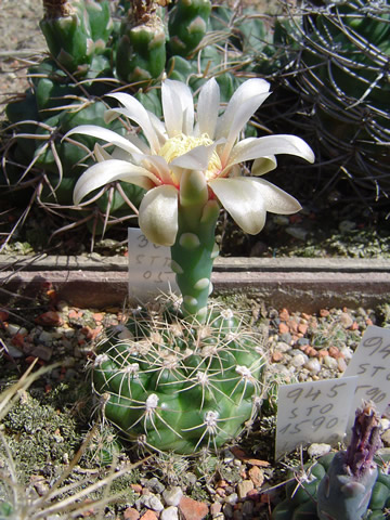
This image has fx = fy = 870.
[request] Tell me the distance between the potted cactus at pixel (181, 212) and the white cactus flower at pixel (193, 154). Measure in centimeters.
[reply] 2.5 cm.
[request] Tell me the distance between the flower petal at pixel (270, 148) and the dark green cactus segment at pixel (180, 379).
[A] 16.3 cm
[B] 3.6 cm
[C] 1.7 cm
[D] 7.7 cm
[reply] [D] 7.7 cm
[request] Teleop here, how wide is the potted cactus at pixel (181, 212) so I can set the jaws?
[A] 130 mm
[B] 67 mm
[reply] [B] 67 mm
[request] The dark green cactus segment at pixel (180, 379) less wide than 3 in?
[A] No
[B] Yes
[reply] [B] Yes
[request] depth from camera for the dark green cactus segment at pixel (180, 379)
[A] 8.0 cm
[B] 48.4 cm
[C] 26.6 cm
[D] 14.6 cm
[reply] [C] 26.6 cm
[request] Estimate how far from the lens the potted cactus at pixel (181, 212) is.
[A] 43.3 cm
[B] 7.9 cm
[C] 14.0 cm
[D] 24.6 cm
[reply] [D] 24.6 cm
